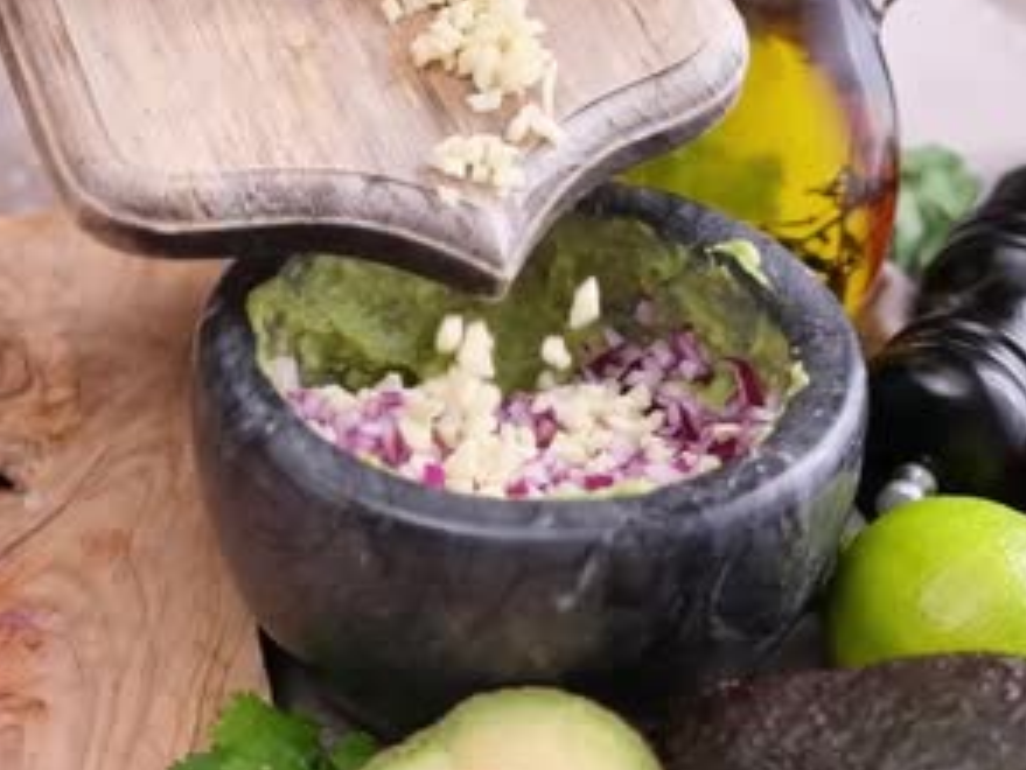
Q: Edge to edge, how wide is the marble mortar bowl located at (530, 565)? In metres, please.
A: 0.129 m.
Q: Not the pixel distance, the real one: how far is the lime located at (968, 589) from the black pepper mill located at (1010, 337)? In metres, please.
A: 0.092 m.
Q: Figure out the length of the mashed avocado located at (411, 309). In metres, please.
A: 0.114 m.
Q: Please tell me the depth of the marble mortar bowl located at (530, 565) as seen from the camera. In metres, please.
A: 0.773 m.
